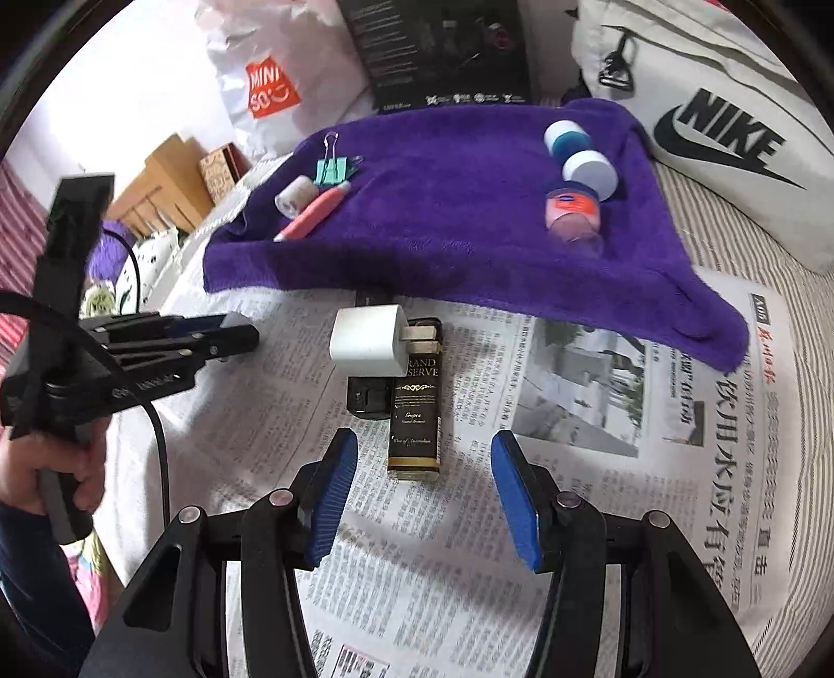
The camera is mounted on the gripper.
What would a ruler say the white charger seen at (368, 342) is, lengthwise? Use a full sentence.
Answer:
Tip to tip, the white charger seen at (368, 342) measures about 1.8in.
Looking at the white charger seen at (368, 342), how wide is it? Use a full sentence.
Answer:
The span of the white charger seen at (368, 342) from edge to edge is 1.2in.
